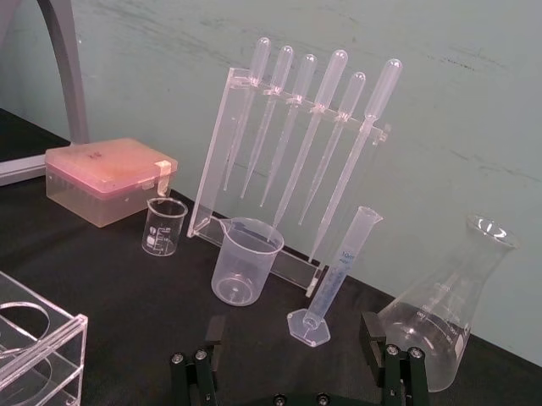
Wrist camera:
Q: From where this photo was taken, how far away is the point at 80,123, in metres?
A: around 0.413 m
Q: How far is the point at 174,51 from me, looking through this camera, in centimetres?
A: around 67.1 cm
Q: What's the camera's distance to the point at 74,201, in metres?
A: around 0.343 m
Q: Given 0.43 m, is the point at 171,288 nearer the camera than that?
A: yes
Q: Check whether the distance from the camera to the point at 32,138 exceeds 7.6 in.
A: yes
